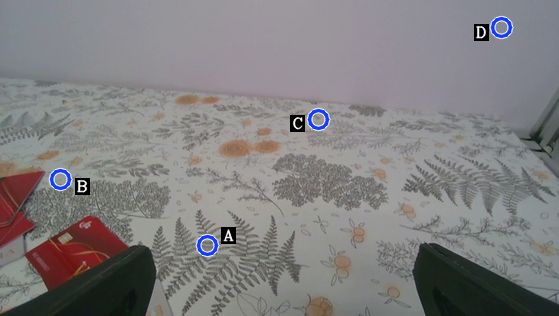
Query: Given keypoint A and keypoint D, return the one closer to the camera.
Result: The nearer one is keypoint A.
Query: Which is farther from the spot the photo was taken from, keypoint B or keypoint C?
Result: I'd go with keypoint C.
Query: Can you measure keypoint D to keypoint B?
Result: My estimate is 0.572 metres.
